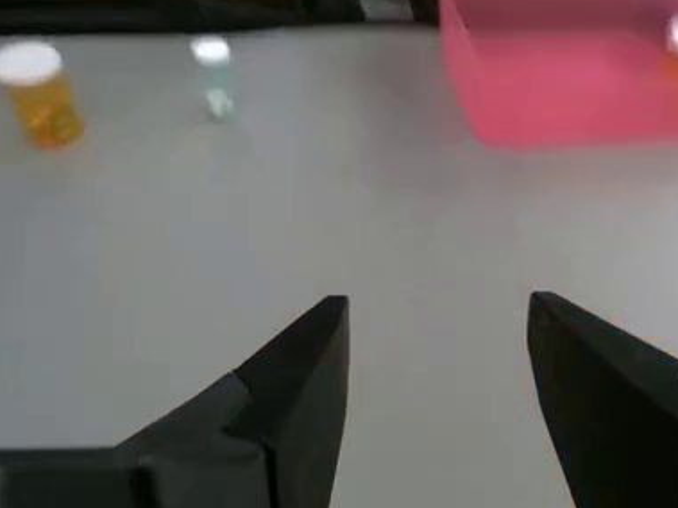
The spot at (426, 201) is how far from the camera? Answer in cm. The camera sees the spot at (426, 201) at a depth of 46 centimetres.
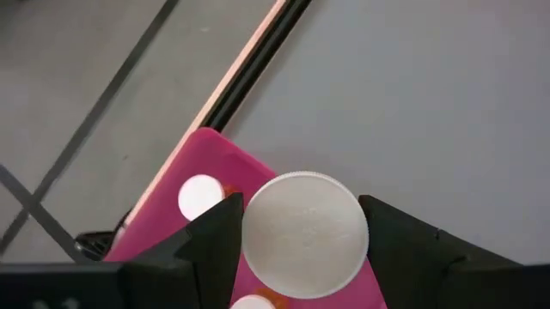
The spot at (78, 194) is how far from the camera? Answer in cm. The camera sees the spot at (78, 194) at a depth of 138 centimetres.
